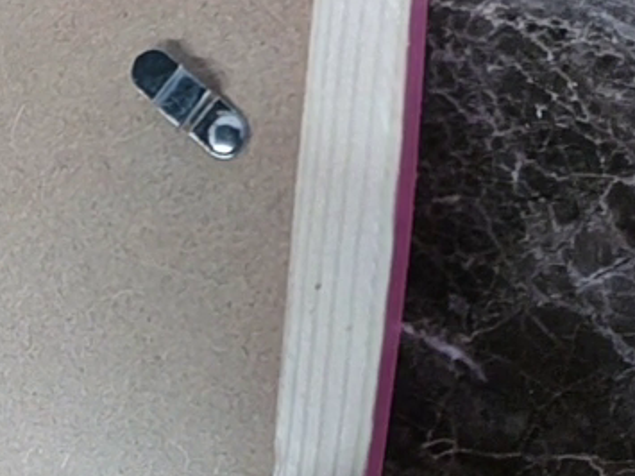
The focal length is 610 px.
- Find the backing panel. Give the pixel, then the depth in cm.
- [20, 308], 11.0 centimeters
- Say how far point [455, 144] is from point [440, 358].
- 3.6 centimeters
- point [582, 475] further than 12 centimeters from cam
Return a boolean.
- false
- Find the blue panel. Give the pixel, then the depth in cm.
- No blue panel in view, so I can't say.
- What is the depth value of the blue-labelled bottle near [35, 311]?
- I can't spot any blue-labelled bottle.
